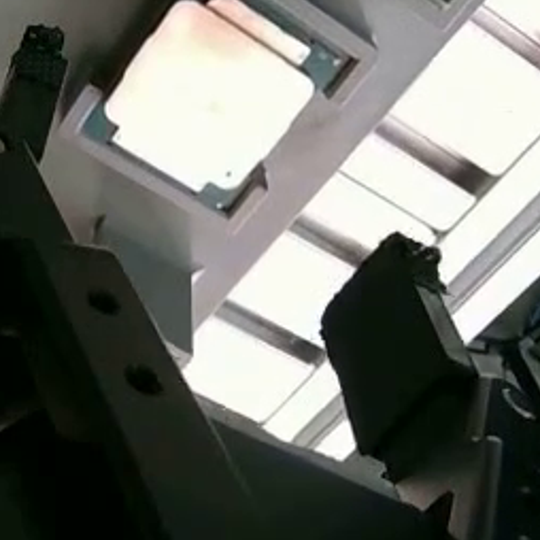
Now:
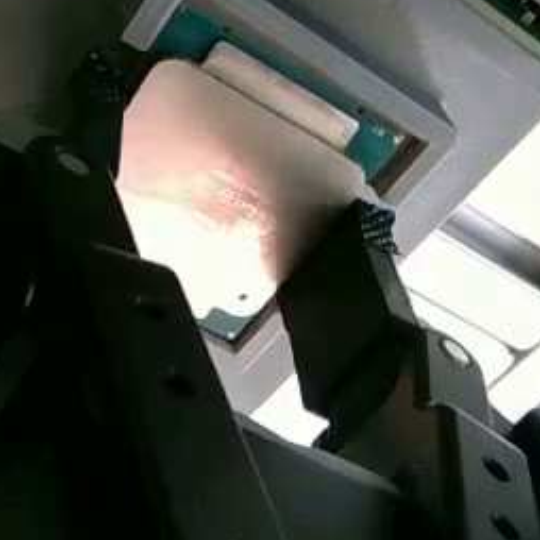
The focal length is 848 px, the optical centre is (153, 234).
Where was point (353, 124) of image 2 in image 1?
[306, 49]
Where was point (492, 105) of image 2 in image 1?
[406, 37]
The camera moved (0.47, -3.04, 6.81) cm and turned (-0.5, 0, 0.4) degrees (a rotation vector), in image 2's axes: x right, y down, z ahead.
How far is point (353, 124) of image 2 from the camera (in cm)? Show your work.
Match in image 1: (306, 49)
Lens distortion: small
With the camera's turn undone = (306, 49) rotated by (0.5, 0, -0.4) degrees = (305, 40)
Parallax in y = 40 - 124 = -84 px
Pixels from centre = 40 - 234 = -194 px
Depth = (focal length · move down - pixels from centre · move ahead) / parallax = (848 · (-3.04) - (-194) · 6.81) / (-84) = (-2577.92 - (-1321.14)) / (-84) = -1256.78 / (-84) = 15.0 cm
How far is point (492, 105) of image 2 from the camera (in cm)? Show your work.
Match in image 1: (406, 37)
Lens distortion: small
With the camera's turn undone = (406, 37) rotated by (0.5, 0, -0.4) degrees = (405, 27)
Parallax in x = 405 - 492 = -87 px
Pixels from centre = 405 - 153 = 252 px
Depth = (focal length · move right - pixels from centre · move ahead) / parallax = (848 · 0.47 - 252 · 6.81) / (-87) = (398.56 - 1716.12) / (-87) = -1317.56 / (-87) = 15.1 cm
